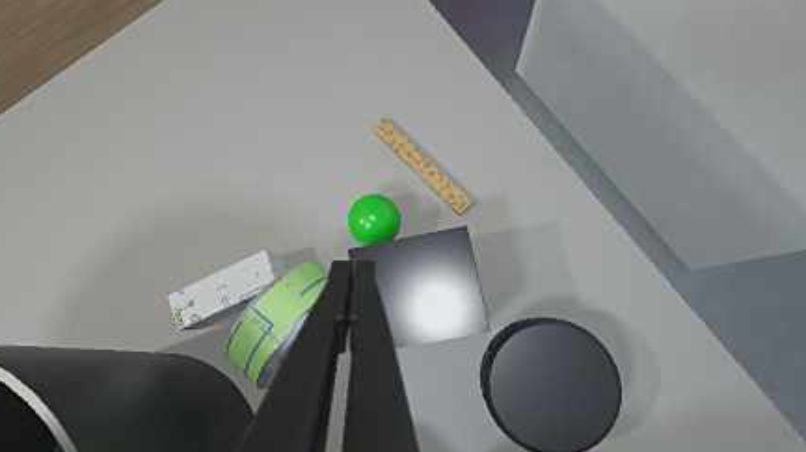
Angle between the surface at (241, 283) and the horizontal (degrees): 0 degrees
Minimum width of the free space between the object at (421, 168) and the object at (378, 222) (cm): 3.3cm
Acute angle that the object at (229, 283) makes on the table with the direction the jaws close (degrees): 23 degrees
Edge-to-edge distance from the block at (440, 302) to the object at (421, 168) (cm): 2.1cm
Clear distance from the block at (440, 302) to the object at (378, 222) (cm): 0.6cm
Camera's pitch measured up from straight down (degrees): 13 degrees
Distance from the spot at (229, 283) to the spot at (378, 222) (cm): 11.9cm
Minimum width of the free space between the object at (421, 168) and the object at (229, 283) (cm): 12.3cm
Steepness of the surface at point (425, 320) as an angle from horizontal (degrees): 0 degrees
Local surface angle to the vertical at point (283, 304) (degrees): 68 degrees
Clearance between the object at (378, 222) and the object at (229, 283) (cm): 6.1cm
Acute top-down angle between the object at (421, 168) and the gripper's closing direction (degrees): 48 degrees
